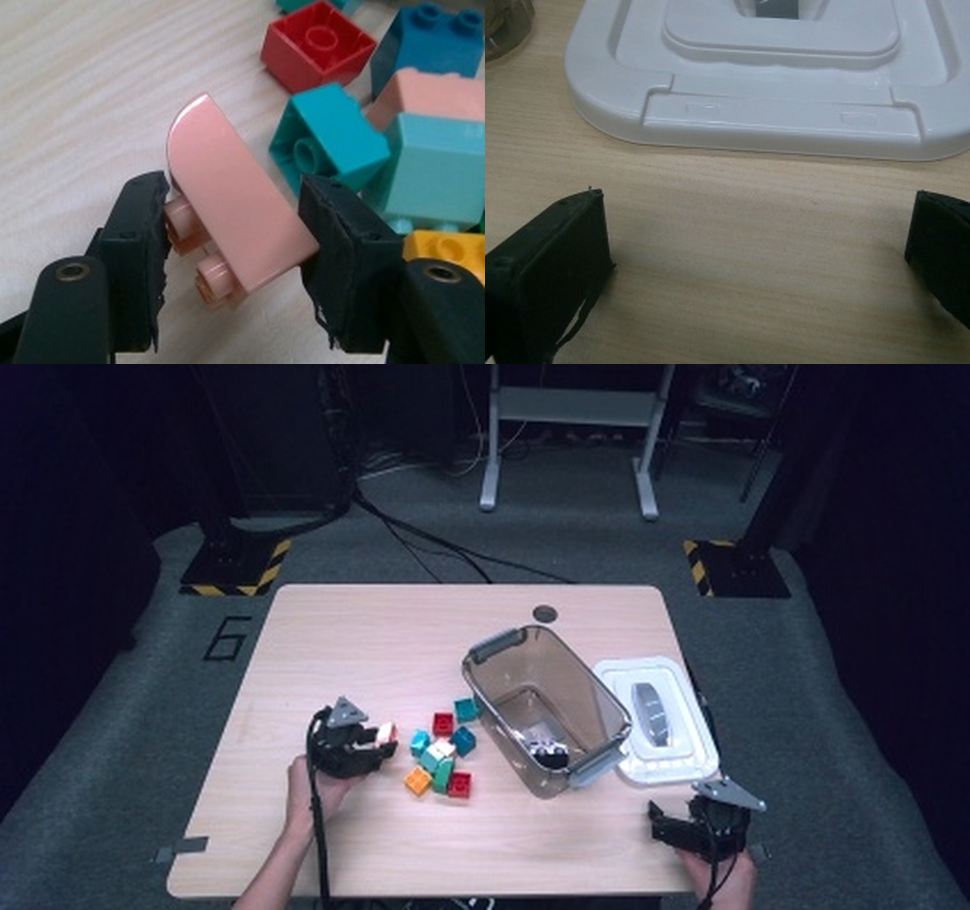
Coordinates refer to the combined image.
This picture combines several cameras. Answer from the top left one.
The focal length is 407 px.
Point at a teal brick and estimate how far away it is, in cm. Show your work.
Location: (327, 139)
Edges: (289, 100), (358, 189)
Apparent size = √((358 − 289)² + (189 − 100)²) = 113 px
Actual size ≈ 3.7 cm
Depth = focal length × actual size / apparent size = 407 × 3.7 / 113 = 13.3 cm
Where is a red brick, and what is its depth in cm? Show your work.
Location: (318, 47)
Edges: (275, 20), (351, 81)
Apparent size = √((351 − 275)² + (81 − 20)²) = 97 px
Actual size ≈ 4.0 cm
Depth = focal length × actual size / apparent size = 407 × 4.0 / 97 = 16.8 cm
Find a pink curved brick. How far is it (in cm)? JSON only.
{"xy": [228, 195], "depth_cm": 9.2}
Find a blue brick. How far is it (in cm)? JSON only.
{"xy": [427, 47], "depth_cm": 15.5}
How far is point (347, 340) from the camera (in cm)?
7.8
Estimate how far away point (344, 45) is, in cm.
16.8
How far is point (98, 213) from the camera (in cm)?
14.3
